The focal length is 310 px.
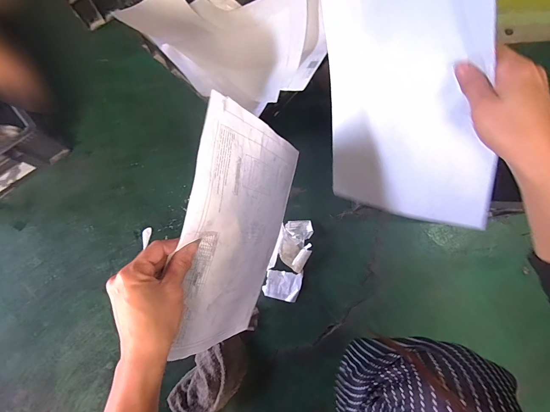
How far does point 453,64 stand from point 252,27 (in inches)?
17.95

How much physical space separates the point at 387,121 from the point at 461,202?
0.13 meters

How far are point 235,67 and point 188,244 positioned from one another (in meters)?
0.41

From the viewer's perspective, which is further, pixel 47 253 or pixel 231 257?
pixel 47 253

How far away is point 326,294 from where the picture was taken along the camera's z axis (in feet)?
1.96

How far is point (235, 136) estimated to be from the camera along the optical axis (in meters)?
0.35

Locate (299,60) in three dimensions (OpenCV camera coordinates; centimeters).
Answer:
(4.5, -26.1, 55.1)

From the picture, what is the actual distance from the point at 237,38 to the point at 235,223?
447 millimetres

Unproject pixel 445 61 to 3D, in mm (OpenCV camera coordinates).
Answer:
(171, -145, 308)

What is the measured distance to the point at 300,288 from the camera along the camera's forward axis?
0.60m

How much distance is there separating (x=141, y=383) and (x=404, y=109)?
39.0 cm

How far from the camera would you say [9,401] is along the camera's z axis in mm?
550

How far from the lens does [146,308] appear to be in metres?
0.27

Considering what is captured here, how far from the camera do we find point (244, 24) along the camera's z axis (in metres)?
0.63

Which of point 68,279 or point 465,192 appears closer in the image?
point 465,192

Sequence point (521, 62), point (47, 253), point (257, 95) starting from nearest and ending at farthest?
point (521, 62)
point (257, 95)
point (47, 253)

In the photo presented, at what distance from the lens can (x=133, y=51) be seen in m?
0.71

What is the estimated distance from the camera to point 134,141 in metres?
0.64

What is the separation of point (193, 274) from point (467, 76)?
1.106ft

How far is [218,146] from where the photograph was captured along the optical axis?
32.6 cm

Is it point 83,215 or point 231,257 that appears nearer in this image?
point 231,257

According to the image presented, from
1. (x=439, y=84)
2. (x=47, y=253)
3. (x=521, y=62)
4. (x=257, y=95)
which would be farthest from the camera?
(x=47, y=253)

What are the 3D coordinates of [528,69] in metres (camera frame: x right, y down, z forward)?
(0.204, -0.110, 0.247)
